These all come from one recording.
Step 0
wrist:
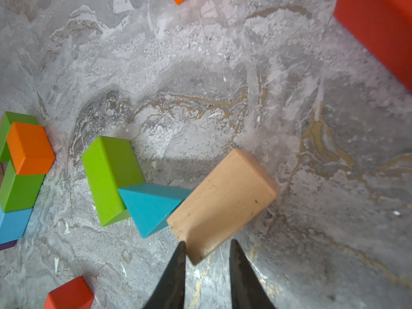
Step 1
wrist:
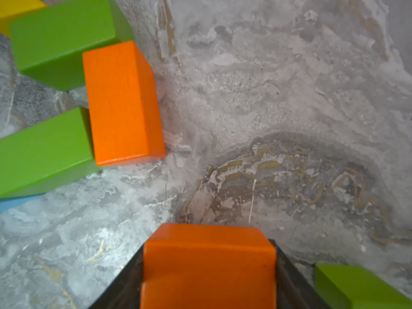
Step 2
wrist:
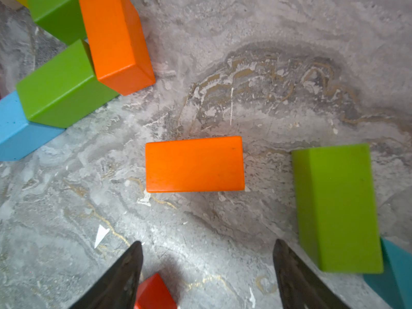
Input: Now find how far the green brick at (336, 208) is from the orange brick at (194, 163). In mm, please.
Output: 79mm
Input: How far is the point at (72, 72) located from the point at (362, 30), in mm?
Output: 201mm
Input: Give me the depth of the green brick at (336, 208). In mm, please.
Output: 88mm
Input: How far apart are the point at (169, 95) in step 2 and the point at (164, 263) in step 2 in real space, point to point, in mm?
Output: 122mm
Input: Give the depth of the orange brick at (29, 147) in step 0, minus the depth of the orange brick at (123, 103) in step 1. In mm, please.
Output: 124mm
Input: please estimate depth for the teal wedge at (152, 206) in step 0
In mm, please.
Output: 113mm
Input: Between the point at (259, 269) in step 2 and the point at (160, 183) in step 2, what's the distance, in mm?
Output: 90mm
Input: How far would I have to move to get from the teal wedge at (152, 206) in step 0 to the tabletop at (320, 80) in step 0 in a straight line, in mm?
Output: 124mm
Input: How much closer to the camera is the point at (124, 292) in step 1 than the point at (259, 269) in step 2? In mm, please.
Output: 57mm
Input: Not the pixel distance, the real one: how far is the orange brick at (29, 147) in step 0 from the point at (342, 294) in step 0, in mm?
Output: 324mm
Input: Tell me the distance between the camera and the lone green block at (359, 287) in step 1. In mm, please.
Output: 87mm
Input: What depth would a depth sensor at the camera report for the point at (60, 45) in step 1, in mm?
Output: 97mm
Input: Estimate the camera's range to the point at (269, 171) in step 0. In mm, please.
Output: 108mm
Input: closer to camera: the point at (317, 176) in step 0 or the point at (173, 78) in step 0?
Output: the point at (317, 176) in step 0
